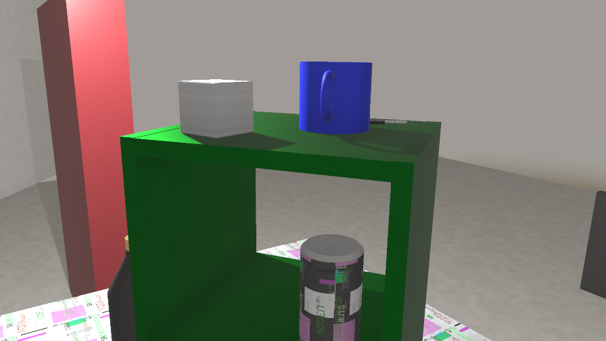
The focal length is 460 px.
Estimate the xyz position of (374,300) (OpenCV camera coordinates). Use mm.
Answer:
(95, 172, 606)

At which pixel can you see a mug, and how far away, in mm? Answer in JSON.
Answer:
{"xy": [343, 97], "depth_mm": 486}

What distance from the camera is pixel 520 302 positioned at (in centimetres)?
235.1

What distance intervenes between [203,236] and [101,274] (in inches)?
47.55

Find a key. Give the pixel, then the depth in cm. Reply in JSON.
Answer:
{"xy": [383, 122], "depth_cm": 57.8}

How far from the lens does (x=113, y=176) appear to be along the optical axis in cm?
156.9

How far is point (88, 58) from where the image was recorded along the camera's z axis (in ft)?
4.758

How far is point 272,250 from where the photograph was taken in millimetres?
1362

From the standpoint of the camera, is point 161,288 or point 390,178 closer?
point 390,178

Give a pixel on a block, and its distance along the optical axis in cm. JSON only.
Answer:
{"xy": [216, 107], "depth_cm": 45.0}

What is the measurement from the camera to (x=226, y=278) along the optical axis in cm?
65.9

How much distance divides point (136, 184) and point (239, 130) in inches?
4.67

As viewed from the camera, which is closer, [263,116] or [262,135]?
[262,135]

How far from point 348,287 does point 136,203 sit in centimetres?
23.3

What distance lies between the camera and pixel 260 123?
0.568m

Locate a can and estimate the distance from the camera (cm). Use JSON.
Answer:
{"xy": [331, 288], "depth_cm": 45.2}

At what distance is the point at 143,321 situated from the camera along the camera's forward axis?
50.4 centimetres

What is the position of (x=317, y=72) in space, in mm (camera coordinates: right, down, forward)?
(15, -104, 486)

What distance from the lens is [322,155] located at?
38.6 centimetres

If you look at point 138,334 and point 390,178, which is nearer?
point 390,178

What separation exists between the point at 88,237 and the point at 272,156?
1.413 metres
